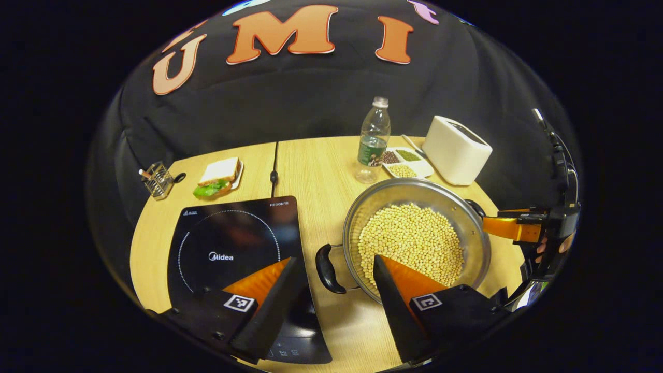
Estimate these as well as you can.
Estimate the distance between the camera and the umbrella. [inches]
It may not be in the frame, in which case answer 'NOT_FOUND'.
NOT_FOUND
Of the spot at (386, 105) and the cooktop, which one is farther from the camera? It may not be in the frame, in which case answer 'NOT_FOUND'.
spot at (386, 105)
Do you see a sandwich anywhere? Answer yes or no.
yes
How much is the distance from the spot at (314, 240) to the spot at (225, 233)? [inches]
6.5
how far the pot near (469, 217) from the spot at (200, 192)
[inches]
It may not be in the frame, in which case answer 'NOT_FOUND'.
23.7
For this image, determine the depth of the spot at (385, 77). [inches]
15.4
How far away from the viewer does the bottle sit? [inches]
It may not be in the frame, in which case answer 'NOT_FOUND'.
12.5
